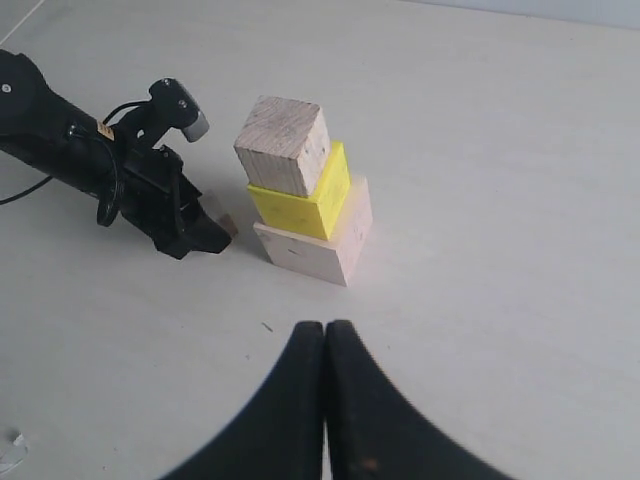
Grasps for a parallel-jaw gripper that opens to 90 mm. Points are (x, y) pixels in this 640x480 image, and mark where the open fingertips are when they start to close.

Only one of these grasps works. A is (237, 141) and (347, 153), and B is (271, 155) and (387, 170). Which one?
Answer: A

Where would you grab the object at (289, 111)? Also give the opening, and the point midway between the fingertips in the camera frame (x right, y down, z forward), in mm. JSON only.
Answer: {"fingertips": [[228, 165], [339, 124]], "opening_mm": 89, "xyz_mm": [-26, -57, 370]}

